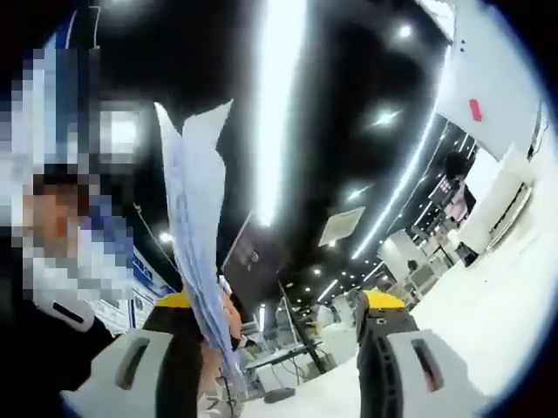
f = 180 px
> Is the surface at (341, 186) at a shallower depth than the surface at (329, 147)? Return a boolean.
false
> How far is the surface at (423, 153) from me, looking through this camera in feet?
11.3 feet
> How far does the camera sit from the surface at (325, 71) in feet?
5.7 feet
> What depth would a depth sensor at the camera report for the surface at (346, 137) in feet?
8.3 feet
> What distance is the surface at (139, 300) from the camera at in feet?
5.6 feet
> Depth estimate for the surface at (309, 131), please. (Unit: feet)
7.5 feet
> Find the real distance, not the image one, between the surface at (139, 300) and the surface at (341, 186). (Unit: feet)
12.3 feet
